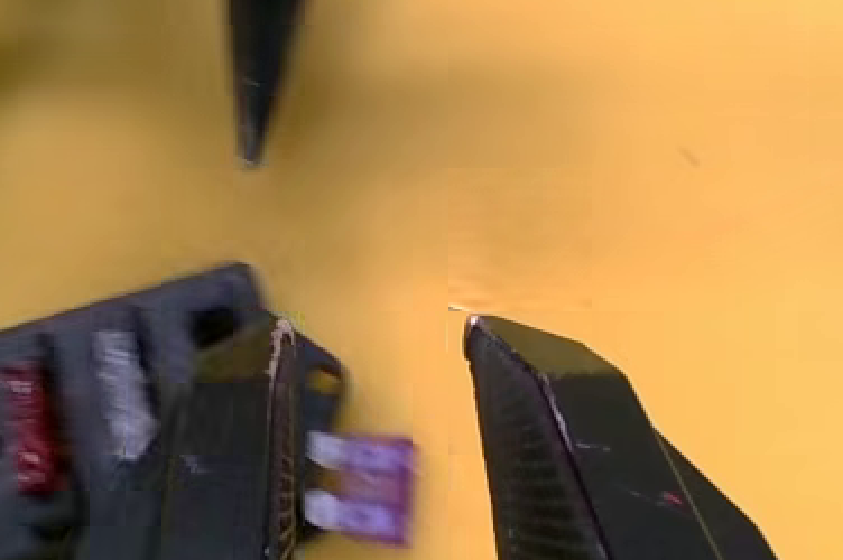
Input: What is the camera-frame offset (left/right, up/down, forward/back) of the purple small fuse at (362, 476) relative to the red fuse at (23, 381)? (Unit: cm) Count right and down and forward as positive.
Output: (5.8, 1.5, -0.6)
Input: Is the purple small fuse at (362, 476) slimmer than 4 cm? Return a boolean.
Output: True
